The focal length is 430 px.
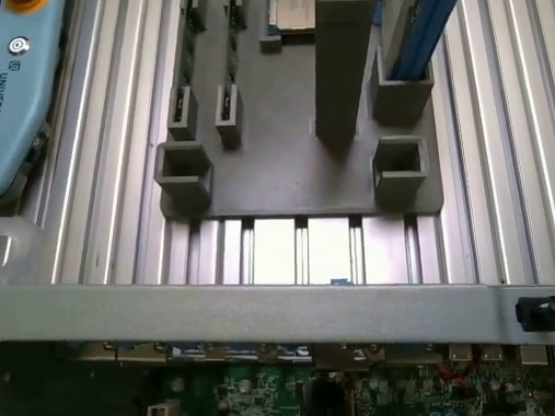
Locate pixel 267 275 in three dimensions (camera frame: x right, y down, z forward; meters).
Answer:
(-0.007, 0.047, 0.300)

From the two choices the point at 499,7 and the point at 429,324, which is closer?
the point at 429,324

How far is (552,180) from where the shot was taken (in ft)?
1.022

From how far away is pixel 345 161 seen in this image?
32.1cm

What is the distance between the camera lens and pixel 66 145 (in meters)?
0.351

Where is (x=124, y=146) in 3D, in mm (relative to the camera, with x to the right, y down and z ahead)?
(-121, -49, 348)

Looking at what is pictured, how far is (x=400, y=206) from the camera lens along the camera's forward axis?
1.005 ft

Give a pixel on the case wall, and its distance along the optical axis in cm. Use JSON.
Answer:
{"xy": [268, 313], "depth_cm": 12.4}

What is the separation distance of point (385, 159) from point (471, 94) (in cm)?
10.9

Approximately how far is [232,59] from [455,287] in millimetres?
282

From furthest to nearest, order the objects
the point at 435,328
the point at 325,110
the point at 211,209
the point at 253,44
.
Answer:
the point at 253,44, the point at 211,209, the point at 325,110, the point at 435,328

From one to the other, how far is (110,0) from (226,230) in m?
0.254

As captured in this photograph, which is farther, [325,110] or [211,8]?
[211,8]

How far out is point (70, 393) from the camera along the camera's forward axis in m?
0.179

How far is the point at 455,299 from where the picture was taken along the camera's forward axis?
0.120m

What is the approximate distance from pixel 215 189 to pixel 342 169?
9.5cm

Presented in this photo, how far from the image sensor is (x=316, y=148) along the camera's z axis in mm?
326

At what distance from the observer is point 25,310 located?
0.425 feet
